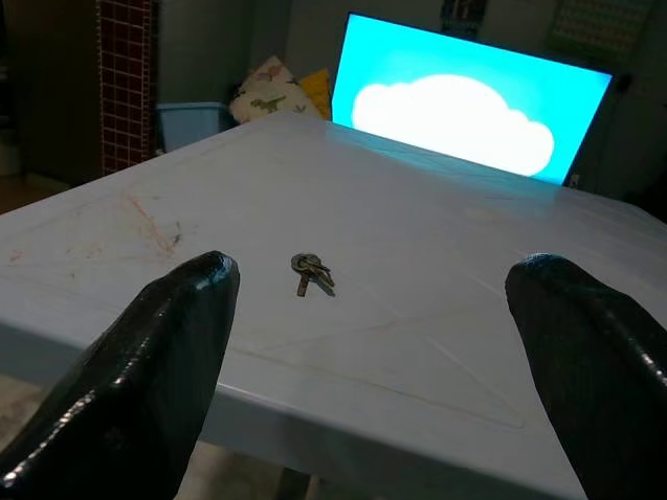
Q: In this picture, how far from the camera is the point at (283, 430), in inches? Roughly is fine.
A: 8in
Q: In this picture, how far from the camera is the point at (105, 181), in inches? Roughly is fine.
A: 15in
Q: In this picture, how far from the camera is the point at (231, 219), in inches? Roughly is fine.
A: 15in
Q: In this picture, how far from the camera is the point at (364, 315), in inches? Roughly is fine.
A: 11in
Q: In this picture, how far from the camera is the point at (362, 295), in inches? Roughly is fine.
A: 12in
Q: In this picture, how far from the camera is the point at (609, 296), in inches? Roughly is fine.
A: 3in
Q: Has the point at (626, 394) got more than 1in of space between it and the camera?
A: yes
